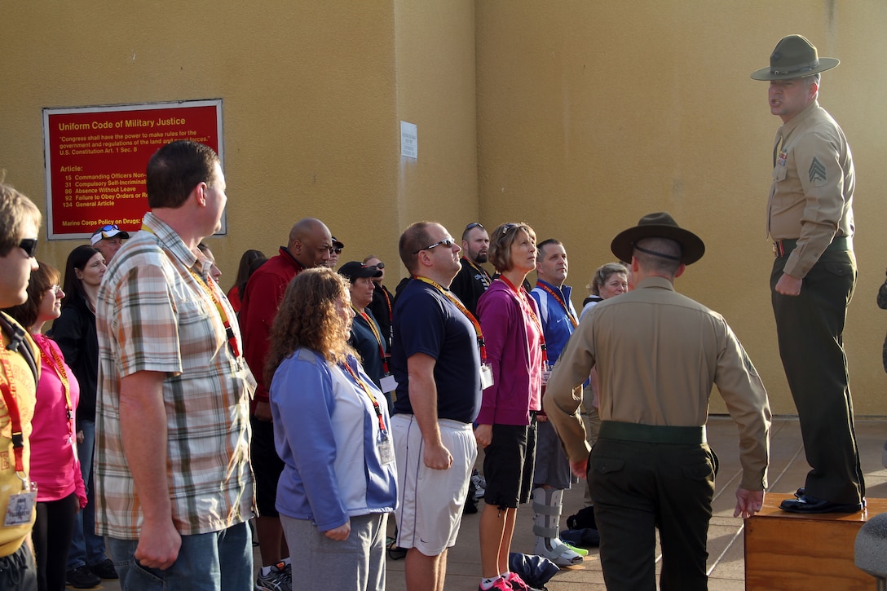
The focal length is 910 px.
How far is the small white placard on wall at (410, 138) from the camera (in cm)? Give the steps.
Endpoints: (408, 122), (409, 158)
True size ≈ 34.6 cm
Size in the image = √((409 − 408)² + (158 − 122)²) = 36 px
Depth = focal length × true size ÷ size in the image = 910 × 34.6 ÷ 36 = 874.6 cm
